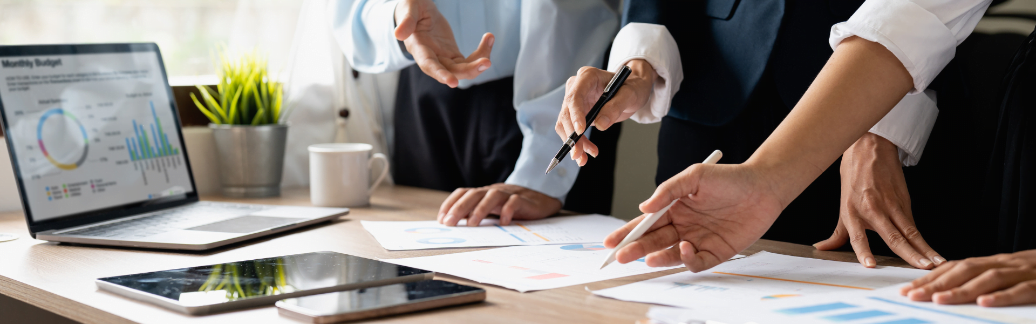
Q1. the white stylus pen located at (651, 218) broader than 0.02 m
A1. Nope.

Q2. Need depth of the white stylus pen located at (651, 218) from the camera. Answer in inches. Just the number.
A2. 35

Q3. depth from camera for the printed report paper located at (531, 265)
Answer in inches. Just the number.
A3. 37

